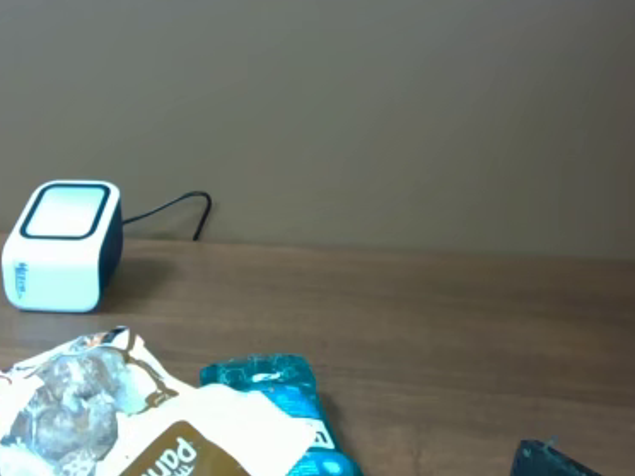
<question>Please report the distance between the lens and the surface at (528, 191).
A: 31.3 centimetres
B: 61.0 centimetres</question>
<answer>B</answer>
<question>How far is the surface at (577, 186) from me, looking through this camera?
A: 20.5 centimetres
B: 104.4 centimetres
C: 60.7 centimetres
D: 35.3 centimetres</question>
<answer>C</answer>
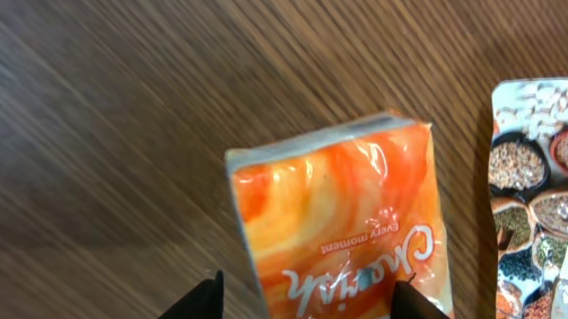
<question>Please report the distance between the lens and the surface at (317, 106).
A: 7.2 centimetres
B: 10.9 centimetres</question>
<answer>B</answer>
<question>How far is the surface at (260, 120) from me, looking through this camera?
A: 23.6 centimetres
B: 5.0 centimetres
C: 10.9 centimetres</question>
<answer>C</answer>
